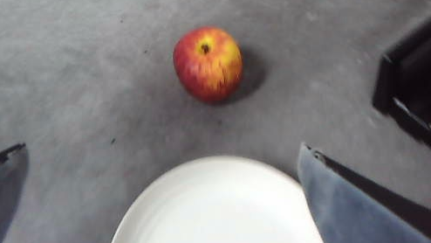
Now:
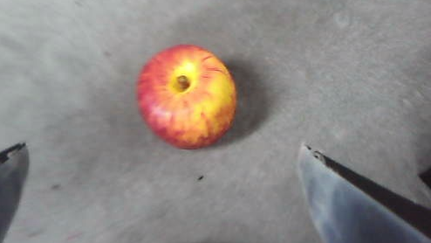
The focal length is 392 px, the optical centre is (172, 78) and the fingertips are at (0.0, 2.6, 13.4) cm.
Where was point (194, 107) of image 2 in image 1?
[214, 59]
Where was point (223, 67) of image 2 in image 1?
[232, 38]
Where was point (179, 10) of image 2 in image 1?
[196, 19]
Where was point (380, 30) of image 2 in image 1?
[338, 19]
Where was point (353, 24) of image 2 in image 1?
[320, 18]
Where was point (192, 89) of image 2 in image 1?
[211, 52]
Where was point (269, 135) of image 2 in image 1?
[267, 91]
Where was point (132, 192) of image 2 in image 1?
[170, 137]
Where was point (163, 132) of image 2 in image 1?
[194, 79]
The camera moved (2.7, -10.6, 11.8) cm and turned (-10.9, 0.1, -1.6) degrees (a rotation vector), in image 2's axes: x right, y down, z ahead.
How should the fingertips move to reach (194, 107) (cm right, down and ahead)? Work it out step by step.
Same point in image 1: (214, 59)
Lens distortion: small
Corrected for the turn = (214, 59) rotated by (10.9, -0.1, 1.6) degrees = (216, -16)
Disparity in y = -16 - 107 = -123 px
Pixels from centre = -16 - 78 = -94 px
Depth = (focal length · move down - pixels from centre · move ahead) / disparity = (392 · (-10.6) - (-94) · 11.8) / (-123) = (-4155.2 - (-1109.2)) / (-123) = -3046 / (-123) = 24.8 cm
Right of the camera = (x - centre x) · depth / focal length = (194 - 172) · 24.8 / 392 = 1.4 cm
Down from the camera = (y - centre y) · depth / focal length = (107 - 78) · 24.8 / 392 = 1.8 cm
Offset = (right, down, depth) - fingertips = (1.4, 1.8, 24.8) - (0.0, 2.6, 13.4) = (1.4, -0.8, 11.4) cm
Between the fingers? no
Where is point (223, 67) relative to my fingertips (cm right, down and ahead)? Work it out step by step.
Same point in image 1: (232, 38)
Lens distortion: small
Corrected for the turn = (232, 38) rotated by (10.9, -0.1, 1.6) degrees = (236, -38)
Disparity in y = -38 - 67 = -105 px
Pixels from centre = -38 - 78 = -116 px
Depth = (focal length · move down - pixels from centre · move ahead) / disparity = (392 · (-10.6) - (-116) · 11.8) / (-105) = (-4155.2 - (-1368.8)) / (-105) = -2786.4 / (-105) = 26.5 cm
Right of the camera = (x - centre x) · depth / focal length = (223 - 172) · 26.5 / 392 = 3.4 cm
Down from the camera = (y - centre y) · depth / focal length = (67 - 78) · 26.5 / 392 = -0.7 cm
Offset = (right, down, depth) - fingertips = (3.4, -0.7, 26.5) - (0.0, 2.6, 13.4) = (3.4, -3.3, 13.1) cm
Between the fingers? no
